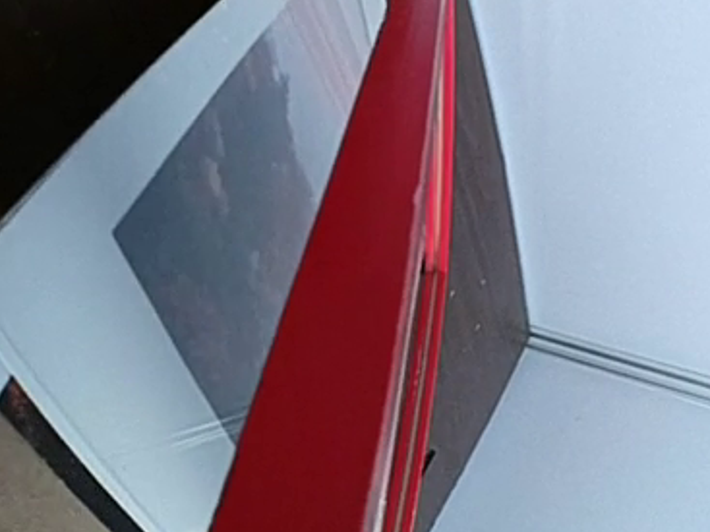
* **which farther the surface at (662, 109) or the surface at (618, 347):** the surface at (618, 347)
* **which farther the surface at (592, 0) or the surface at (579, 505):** the surface at (579, 505)
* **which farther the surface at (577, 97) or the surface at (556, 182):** the surface at (556, 182)
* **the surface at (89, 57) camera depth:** 27.0 cm
